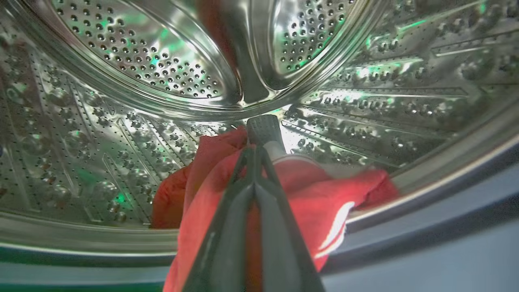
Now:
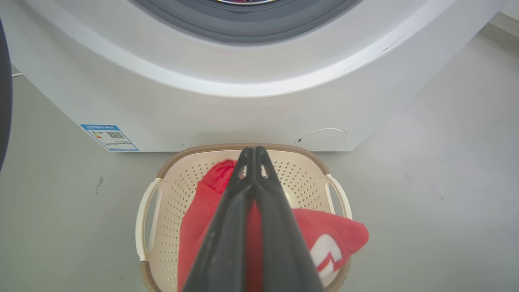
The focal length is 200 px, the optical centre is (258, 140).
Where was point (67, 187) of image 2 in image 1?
out of view
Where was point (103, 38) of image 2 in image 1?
out of view
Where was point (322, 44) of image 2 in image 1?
out of view
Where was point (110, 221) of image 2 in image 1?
out of view
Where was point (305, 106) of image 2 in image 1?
out of view
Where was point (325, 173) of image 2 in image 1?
out of view
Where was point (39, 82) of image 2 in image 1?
out of view
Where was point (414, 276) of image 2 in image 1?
out of view
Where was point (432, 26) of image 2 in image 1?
out of view
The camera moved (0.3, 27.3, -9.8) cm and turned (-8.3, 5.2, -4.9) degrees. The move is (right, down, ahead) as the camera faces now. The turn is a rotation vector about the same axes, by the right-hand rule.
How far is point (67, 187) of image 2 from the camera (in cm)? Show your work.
Match in image 1: out of view, so can't triangulate
Depth ≈ 45.3 cm
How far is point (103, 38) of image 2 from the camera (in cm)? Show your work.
Match in image 1: out of view, so can't triangulate
Depth ≈ 24.7 cm
